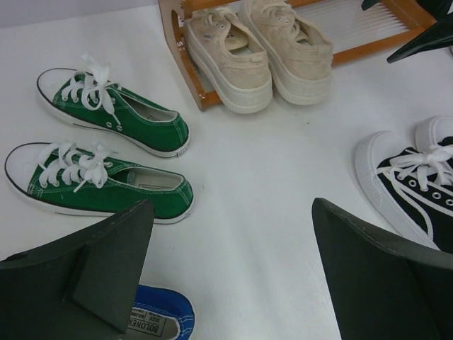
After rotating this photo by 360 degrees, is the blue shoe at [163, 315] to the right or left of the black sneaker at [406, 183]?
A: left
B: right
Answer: A
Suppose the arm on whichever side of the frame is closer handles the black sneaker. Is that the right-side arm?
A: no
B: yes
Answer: B
